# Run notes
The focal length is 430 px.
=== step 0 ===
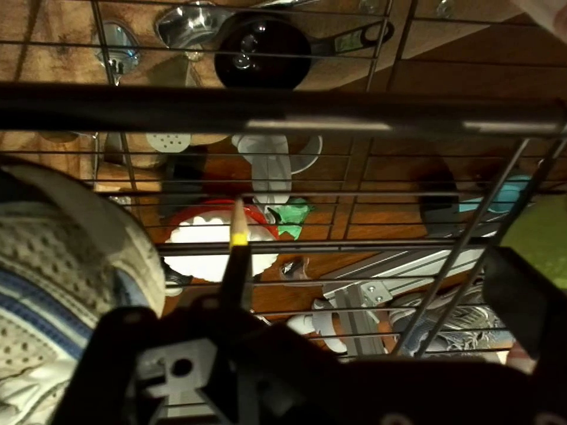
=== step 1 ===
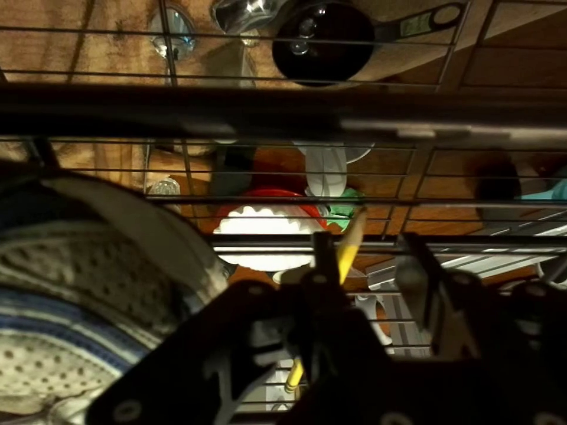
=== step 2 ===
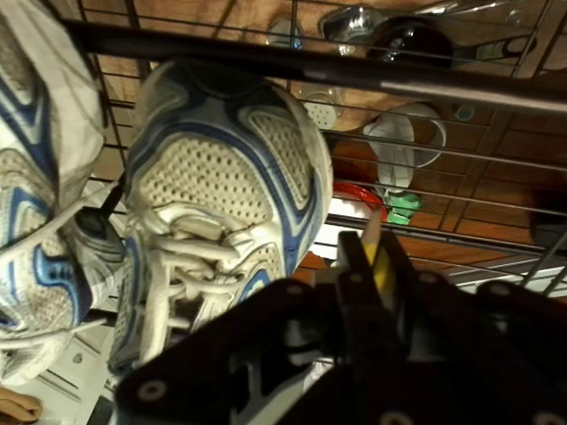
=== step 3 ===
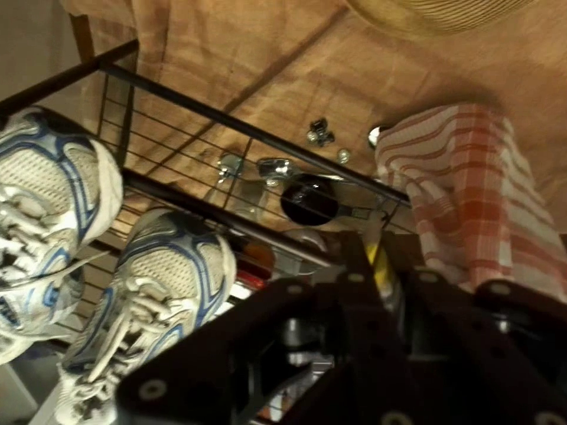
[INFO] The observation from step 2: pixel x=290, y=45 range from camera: 500 mm
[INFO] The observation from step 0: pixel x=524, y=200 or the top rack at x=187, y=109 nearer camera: The top rack at x=187, y=109
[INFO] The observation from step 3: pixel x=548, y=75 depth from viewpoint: 557 mm
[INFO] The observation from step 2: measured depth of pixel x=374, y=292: 119 mm
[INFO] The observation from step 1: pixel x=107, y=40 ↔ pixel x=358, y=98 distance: 368 mm
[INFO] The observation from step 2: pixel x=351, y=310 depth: 104 mm
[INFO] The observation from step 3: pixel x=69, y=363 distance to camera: 378 mm
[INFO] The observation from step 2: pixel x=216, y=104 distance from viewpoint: 168 mm
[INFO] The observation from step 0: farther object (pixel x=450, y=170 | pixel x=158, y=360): Pixel x=450, y=170
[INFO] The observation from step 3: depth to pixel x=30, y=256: 349 mm
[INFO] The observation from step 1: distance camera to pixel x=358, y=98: 119 mm
